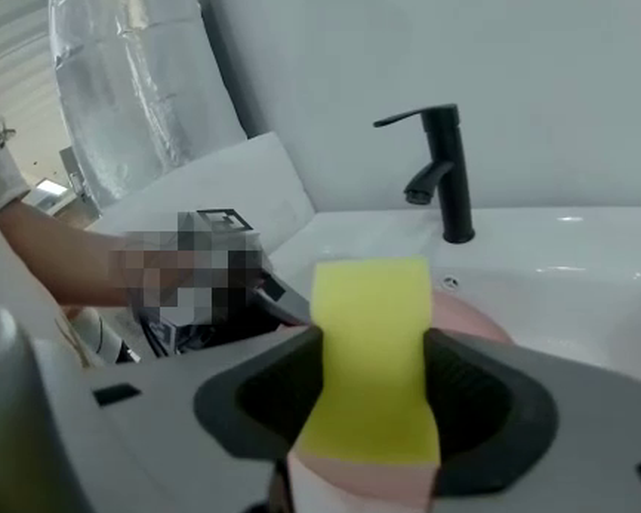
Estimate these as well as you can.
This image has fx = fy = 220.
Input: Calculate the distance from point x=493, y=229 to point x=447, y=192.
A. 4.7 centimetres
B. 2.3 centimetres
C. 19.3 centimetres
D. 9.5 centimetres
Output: D
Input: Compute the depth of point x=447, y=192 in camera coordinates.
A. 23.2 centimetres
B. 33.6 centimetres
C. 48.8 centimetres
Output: A
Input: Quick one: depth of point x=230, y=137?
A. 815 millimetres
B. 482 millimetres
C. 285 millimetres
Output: B
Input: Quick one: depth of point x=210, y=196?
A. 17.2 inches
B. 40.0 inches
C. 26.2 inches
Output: A
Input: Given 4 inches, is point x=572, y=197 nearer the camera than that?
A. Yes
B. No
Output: B
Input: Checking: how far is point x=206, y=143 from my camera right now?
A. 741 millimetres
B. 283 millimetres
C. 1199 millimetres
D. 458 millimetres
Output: D
